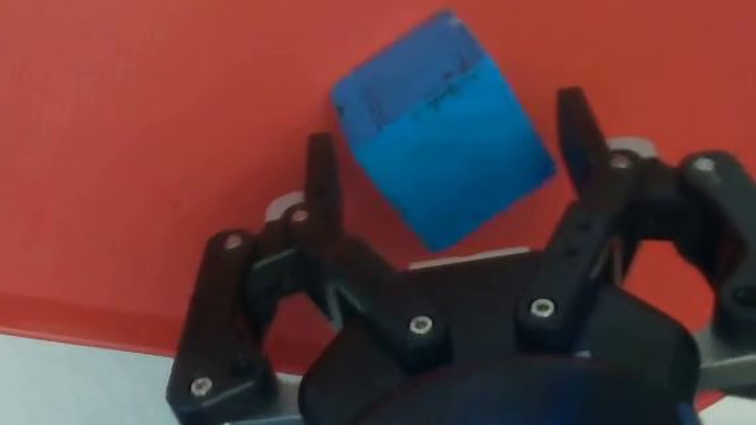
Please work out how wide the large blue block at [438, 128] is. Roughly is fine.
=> From the image, the width of the large blue block at [438, 128] is estimated at 48 mm.
